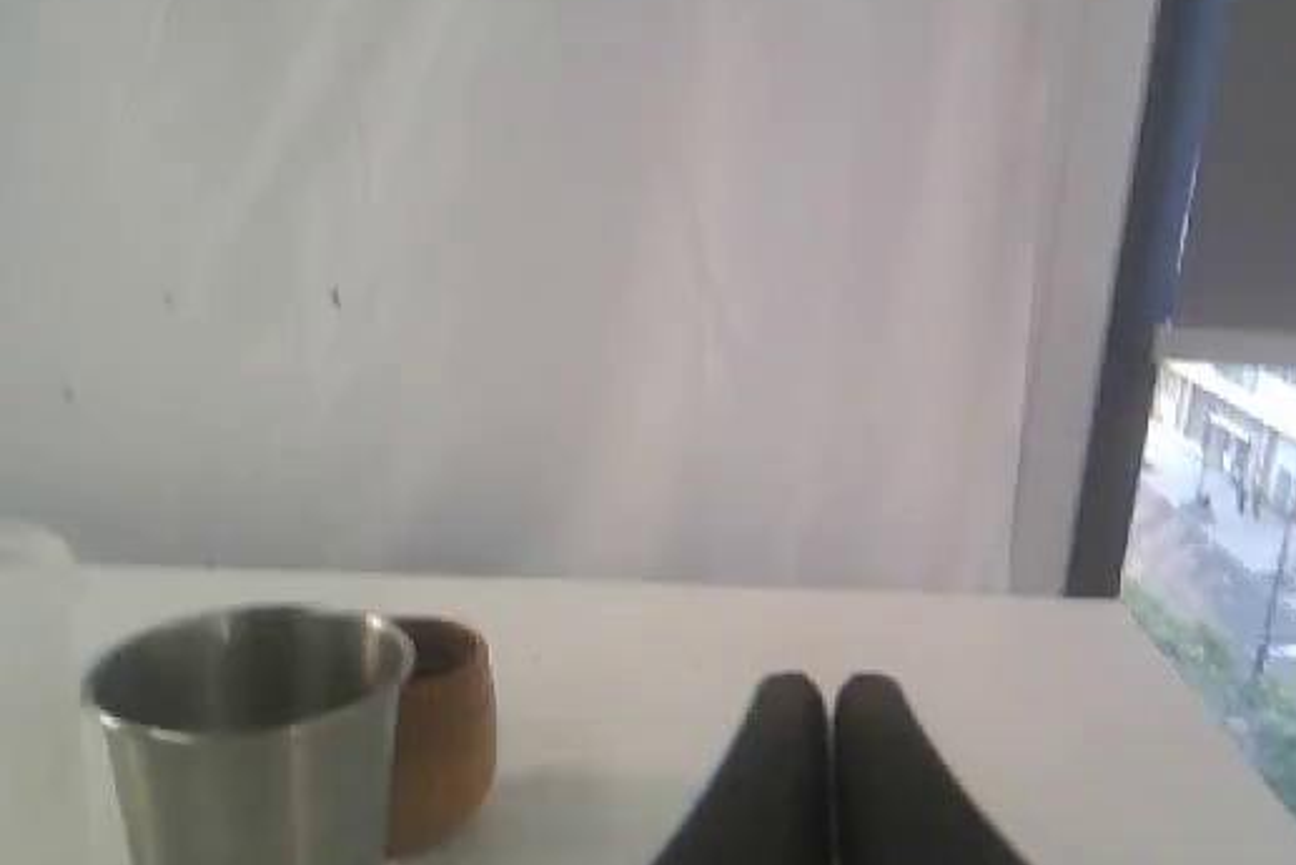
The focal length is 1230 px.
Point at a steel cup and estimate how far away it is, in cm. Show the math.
Location: (246, 828)
Opposite edges: (120, 815), (383, 851)
Size in the image = √((383 − 120)² + (851 − 815)²) = 265 px
Actual size ≈ 8.5 cm
Distance from the camera = focal length × actual size / size in the image = 1230 × 8.5 / 265 = 39.5 cm
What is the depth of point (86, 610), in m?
0.703
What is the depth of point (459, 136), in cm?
78.1
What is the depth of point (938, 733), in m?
0.666
